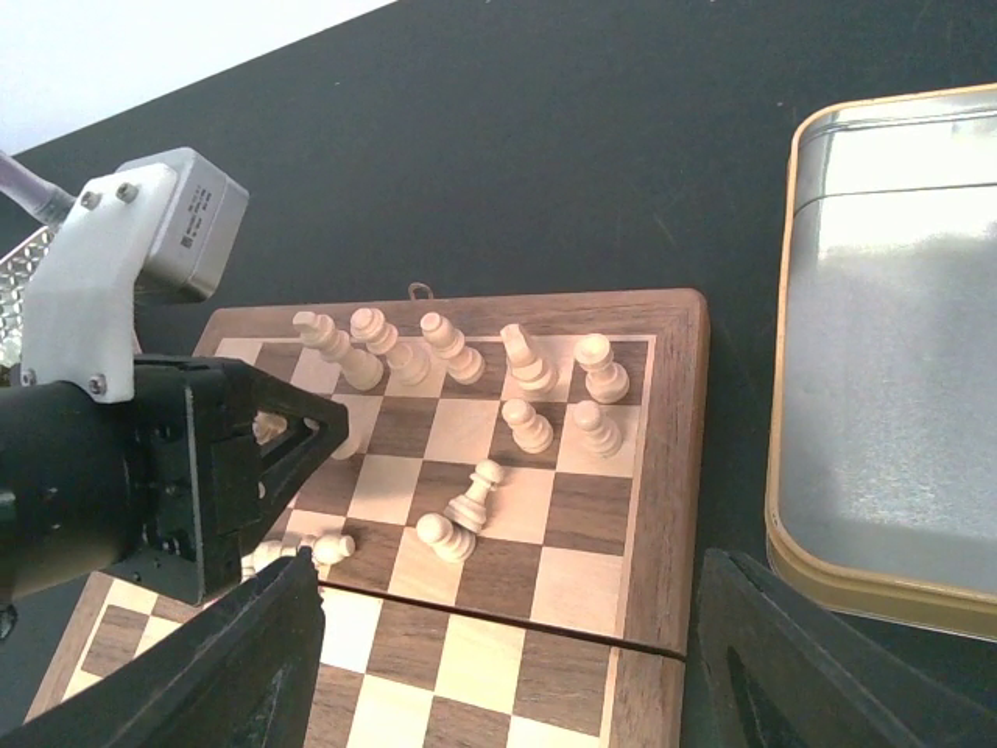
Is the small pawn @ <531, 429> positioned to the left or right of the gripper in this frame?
Right for the small pawn @ <531, 429>.
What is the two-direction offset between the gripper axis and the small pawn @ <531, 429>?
It's 0.010 m right and 0.052 m down in the gripper's frame.
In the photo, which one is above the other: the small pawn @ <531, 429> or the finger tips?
The small pawn @ <531, 429> appears above the finger tips in the photo.
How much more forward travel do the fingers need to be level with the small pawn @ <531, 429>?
0.135 m along the approach axis.
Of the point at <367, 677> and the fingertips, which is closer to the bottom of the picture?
The point at <367, 677> is closer to the bottom edge than the fingertips.
